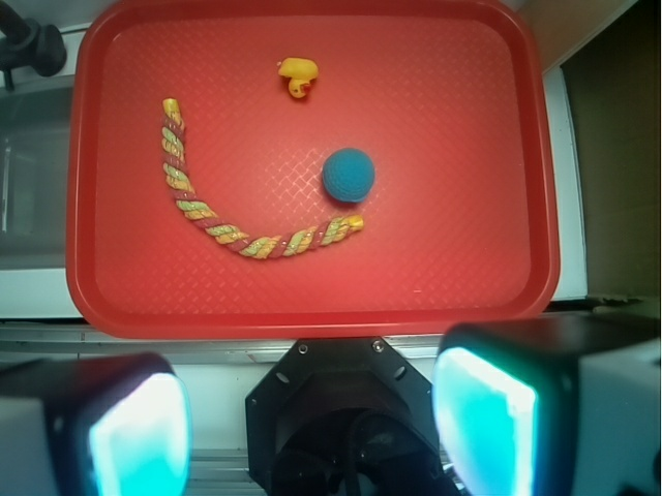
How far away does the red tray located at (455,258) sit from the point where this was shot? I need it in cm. Looking through the camera, the red tray located at (455,258) is about 28.3 centimetres away.
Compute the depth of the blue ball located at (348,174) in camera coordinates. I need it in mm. The blue ball located at (348,174) lies at roughly 255 millimetres from the camera.
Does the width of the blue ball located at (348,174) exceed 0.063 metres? No.
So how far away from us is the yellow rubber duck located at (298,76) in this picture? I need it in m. The range from the camera to the yellow rubber duck located at (298,76) is 0.270 metres.
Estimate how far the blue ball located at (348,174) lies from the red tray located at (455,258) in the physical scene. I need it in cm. The straight-line distance between the red tray located at (455,258) and the blue ball located at (348,174) is 11.6 centimetres.
